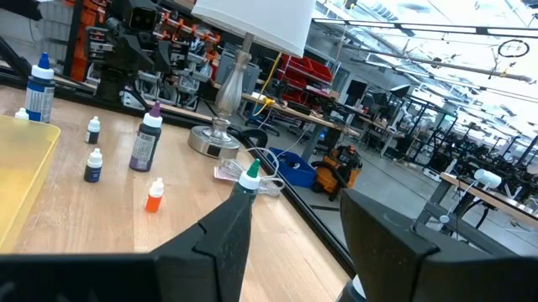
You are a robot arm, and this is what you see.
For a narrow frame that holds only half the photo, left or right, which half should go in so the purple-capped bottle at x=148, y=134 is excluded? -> right
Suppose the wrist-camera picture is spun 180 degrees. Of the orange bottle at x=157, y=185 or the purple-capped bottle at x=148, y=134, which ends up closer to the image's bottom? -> the purple-capped bottle
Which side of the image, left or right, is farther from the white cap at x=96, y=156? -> right
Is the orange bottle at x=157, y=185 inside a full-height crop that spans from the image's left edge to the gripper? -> yes
